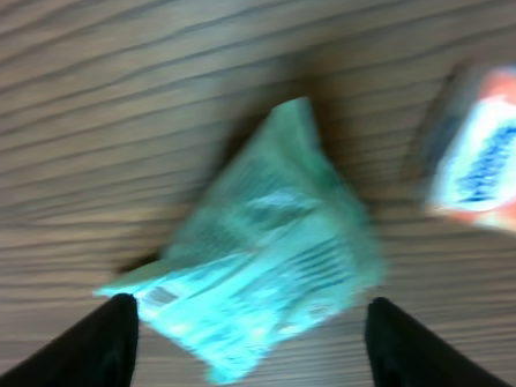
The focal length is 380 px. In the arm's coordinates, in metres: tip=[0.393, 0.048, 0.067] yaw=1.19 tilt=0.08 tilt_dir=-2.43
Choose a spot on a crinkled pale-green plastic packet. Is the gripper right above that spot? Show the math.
Crinkled pale-green plastic packet: pixel (270, 263)
Going straight down, the gripper lands at: (262, 240)
Offset right in the picture ≈ 0.003 m
Offset up in the picture ≈ -0.010 m
Picture right, in the arm's axes = (cos(yaw), sin(yaw)) = (cos(1.19), sin(1.19)) = (0.372, 0.928)
Picture up, in the arm's axes = (-sin(yaw), cos(yaw)) = (-0.928, 0.372)
Move = offset right × picture right + offset up × picture up = 0.003 × (0.372, 0.928) + (-0.010) × (-0.928, 0.372) = (0.010, -0.001) m
New position = tip + move = (0.393, 0.048) + (0.010, -0.001) = (0.403, 0.047) m
Length of the move = √(0.010² + (-0.001)²) = 0.010 m
Lined up (within 0.02 m)? 0.010 < 0.02, so yes
